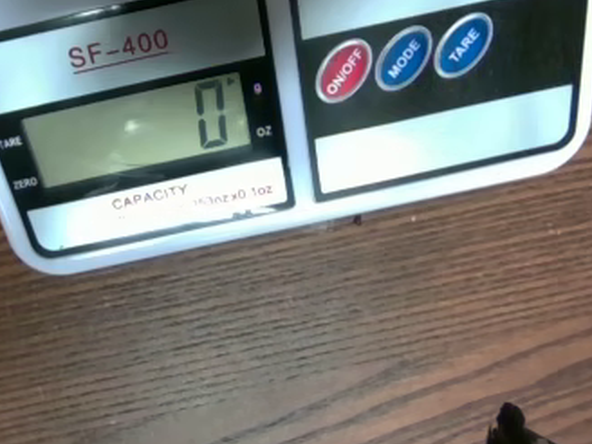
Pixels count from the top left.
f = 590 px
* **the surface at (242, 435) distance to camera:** 18.9 cm
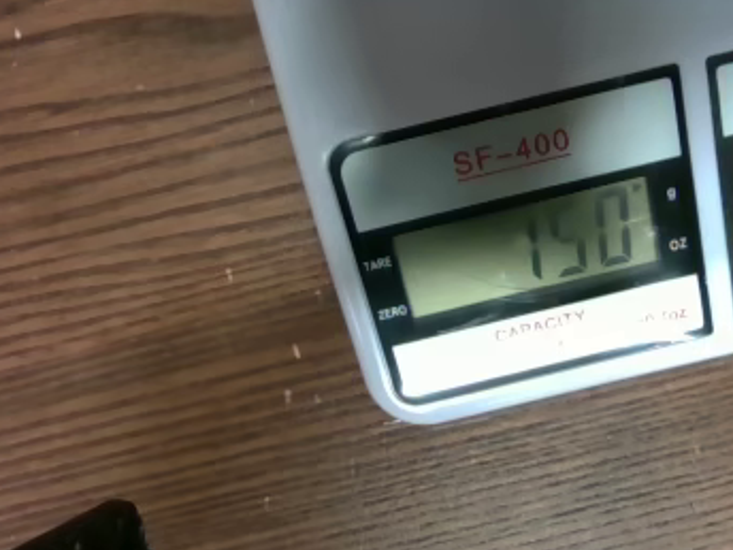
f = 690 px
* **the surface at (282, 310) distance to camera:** 16.3 cm
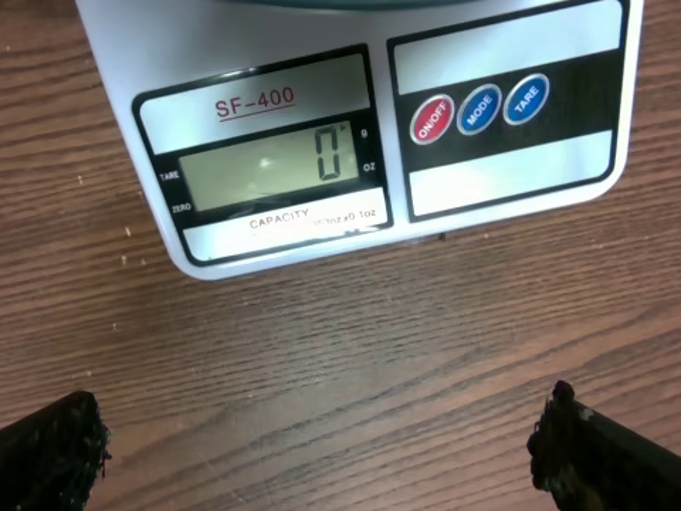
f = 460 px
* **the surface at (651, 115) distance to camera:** 16.2 cm
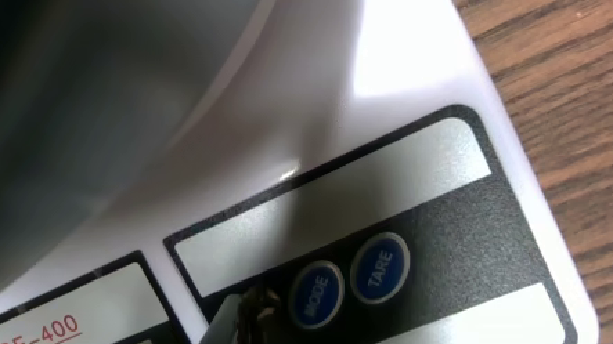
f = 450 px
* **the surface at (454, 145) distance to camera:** 8.9 cm
